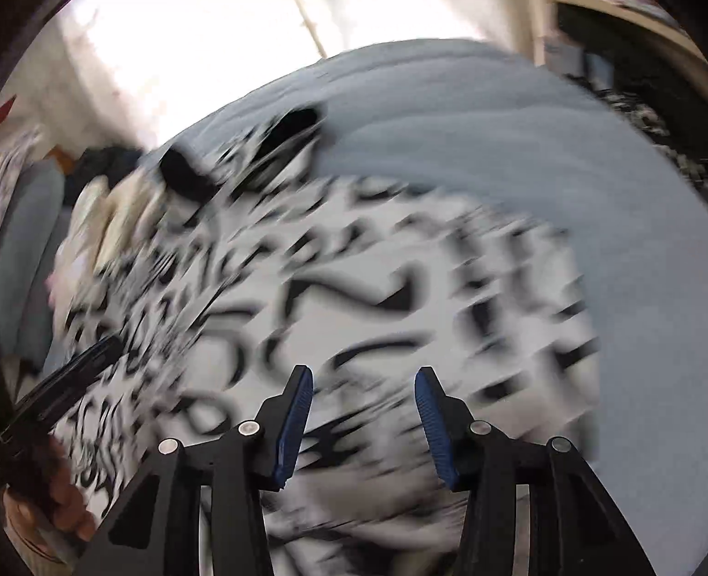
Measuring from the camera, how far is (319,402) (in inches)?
6.99

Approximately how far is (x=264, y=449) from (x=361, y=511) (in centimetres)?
11.4

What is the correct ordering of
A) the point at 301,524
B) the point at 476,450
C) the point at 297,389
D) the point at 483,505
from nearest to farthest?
the point at 483,505
the point at 476,450
the point at 297,389
the point at 301,524

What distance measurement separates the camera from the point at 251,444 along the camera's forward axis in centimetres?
6.7

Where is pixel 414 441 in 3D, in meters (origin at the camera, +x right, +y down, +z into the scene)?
(0.036, 0.090, 0.147)

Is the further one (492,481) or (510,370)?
(510,370)

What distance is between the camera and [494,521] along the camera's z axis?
39 millimetres

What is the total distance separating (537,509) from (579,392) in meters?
0.12

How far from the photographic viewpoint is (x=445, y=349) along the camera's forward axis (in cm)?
17.1

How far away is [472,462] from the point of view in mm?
61

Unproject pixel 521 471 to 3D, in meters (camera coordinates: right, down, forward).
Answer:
(0.047, 0.051, 0.056)

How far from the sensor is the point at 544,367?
0.14m

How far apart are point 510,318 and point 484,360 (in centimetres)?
3.5

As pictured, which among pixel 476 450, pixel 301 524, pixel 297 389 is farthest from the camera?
pixel 301 524

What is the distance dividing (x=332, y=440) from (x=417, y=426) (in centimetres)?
5.4

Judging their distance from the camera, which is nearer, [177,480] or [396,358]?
[177,480]

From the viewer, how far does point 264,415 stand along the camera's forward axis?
0.266ft

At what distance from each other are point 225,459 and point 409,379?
0.13 metres

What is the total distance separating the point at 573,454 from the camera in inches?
2.04

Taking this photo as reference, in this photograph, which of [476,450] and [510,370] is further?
[510,370]

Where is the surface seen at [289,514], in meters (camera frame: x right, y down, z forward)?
(-0.043, 0.149, 0.139)

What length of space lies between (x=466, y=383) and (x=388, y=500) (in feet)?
0.28

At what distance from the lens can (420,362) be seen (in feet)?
0.56
